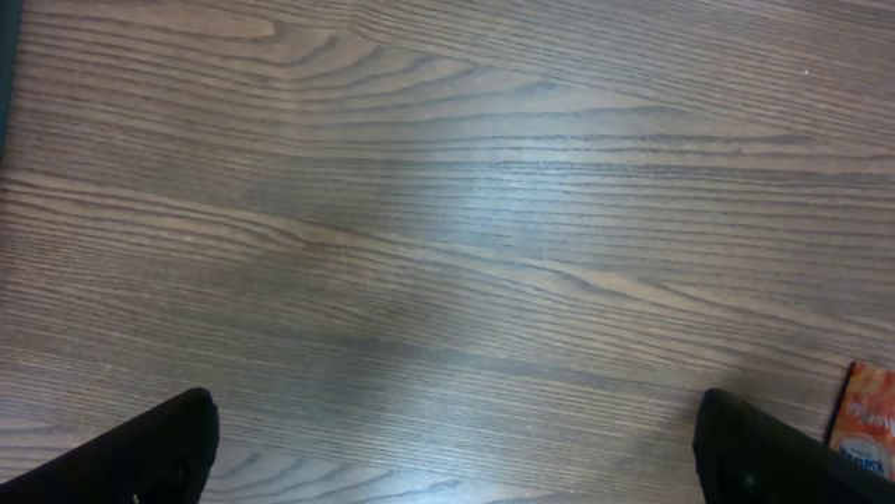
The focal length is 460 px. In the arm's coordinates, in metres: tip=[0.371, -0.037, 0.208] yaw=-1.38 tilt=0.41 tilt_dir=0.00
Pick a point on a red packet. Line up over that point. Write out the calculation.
Red packet: at (862, 436)
Where the gripper would land: (421, 284)
Gap right in the picture ≈ 0.306 m
Gap up in the picture ≈ -0.102 m
Picture right, in the arm's axes = (cos(yaw), sin(yaw)) = (cos(-1.38), sin(-1.38)) = (0.190, -0.982)
Picture up, in the arm's axes = (-sin(yaw), cos(yaw)) = (0.982, 0.190)
Move = gap right × picture right + gap up × picture up = 0.306 × (0.190, -0.982) + (-0.102) × (0.982, 0.190) = (-0.042, -0.320) m
Target = tip + move = (0.371, -0.037) + (-0.042, -0.320) = (0.329, -0.357) m
Length of the move = √((-0.042)² + (-0.320)²) = 0.323 m
Lined up before the move (within 0.02 m)? 0.323 ≥ 0.02, so no
